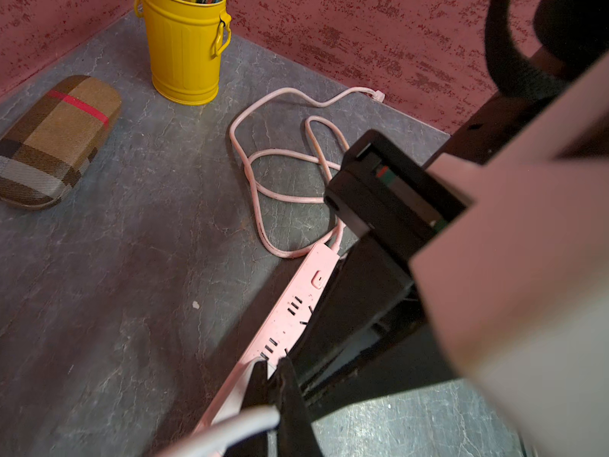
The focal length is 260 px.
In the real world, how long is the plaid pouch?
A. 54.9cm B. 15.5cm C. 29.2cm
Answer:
B
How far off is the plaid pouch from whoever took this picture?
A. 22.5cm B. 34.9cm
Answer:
A
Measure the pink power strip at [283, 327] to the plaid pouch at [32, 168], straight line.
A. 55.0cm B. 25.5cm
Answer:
B
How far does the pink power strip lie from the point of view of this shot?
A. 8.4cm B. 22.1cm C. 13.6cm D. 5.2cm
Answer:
B
